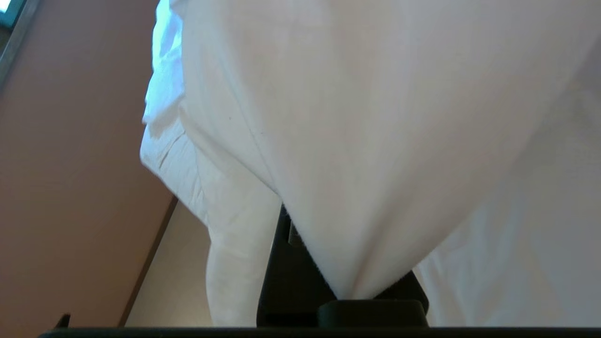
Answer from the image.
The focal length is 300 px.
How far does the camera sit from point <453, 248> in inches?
about 12.2 inches
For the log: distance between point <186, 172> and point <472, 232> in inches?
about 26.0 inches
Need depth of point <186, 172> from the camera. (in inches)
about 30.3 inches
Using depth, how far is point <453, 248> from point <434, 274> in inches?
about 1.3 inches
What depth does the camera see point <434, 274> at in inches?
about 12.5 inches
